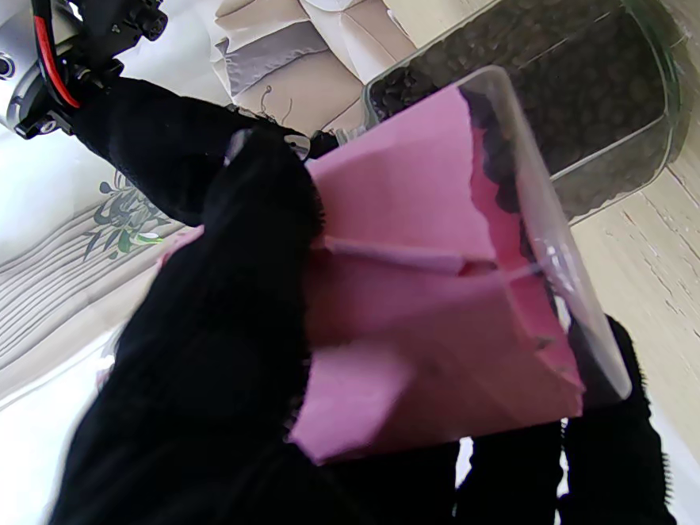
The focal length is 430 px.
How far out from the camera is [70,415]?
669 millimetres

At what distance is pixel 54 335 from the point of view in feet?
2.408

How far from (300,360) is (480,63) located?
0.168 meters

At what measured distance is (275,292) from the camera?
67 millimetres

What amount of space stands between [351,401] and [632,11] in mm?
186

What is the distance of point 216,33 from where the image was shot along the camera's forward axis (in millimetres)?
976

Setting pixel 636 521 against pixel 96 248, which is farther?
pixel 96 248

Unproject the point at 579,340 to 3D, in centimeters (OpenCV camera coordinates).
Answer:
(4.7, 1.6, 8.4)

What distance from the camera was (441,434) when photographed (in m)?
0.090

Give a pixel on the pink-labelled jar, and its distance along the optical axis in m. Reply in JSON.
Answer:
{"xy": [426, 286], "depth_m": 0.079}

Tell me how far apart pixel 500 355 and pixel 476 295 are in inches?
0.53

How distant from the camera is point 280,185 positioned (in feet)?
0.258

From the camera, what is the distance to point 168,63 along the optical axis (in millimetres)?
966

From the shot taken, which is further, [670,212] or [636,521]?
[670,212]

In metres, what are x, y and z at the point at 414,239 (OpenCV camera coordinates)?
(0.012, -0.004, 0.082)

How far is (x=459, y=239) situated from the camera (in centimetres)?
7.9

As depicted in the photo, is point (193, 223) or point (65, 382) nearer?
point (193, 223)

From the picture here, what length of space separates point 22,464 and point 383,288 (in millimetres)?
820
